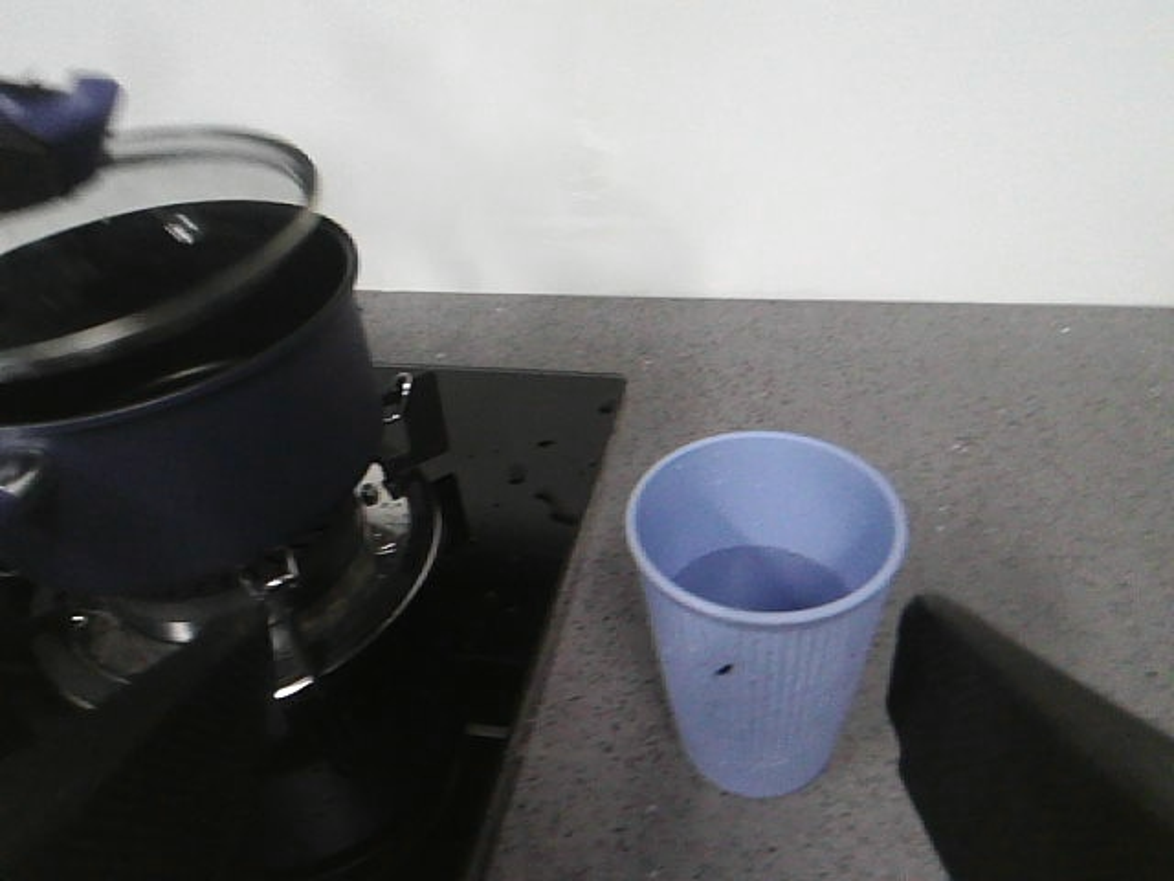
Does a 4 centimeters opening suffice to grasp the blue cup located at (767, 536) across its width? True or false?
false
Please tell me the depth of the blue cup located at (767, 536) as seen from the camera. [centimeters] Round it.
Looks like 32 centimeters.
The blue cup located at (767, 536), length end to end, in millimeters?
Maybe 118 millimeters.
